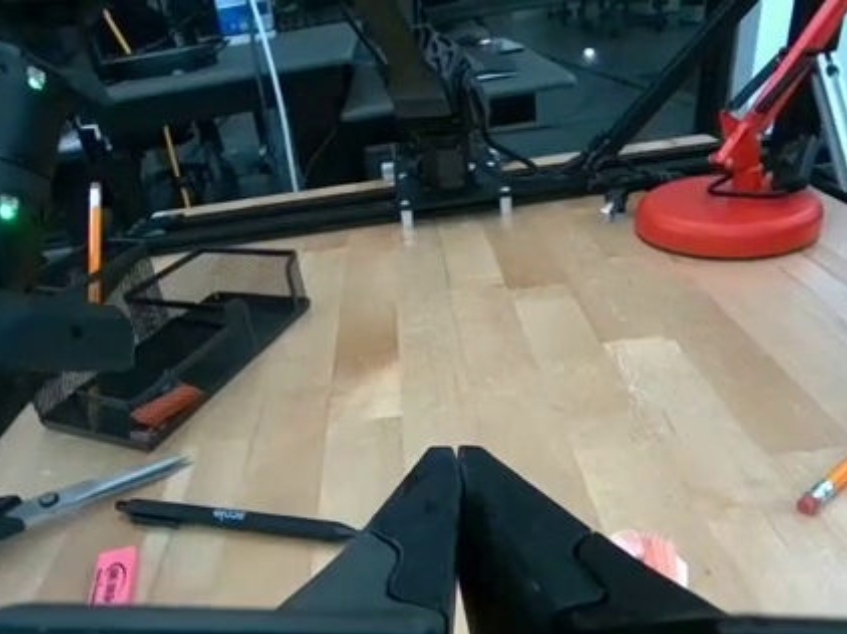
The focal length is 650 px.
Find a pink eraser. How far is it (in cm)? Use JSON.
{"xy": [119, 560], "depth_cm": 32.7}
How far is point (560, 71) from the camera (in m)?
1.004
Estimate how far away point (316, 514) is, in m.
0.344
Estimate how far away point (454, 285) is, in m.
0.558
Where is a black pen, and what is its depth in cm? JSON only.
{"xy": [151, 512], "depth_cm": 35.4}
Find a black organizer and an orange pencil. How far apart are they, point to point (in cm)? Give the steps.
Black organizer: at (217, 338), depth ≈ 45.4 cm
Orange pencil: at (819, 494), depth ≈ 29.8 cm
Offset in the image plane ≈ 32.7 cm
Depth offset = 45.4 - 29.8 = 15.6 cm
Straight-line distance = √(offset in the image plane² + depth offset²) = √(32.7² + 15.6²) = 36.2 cm
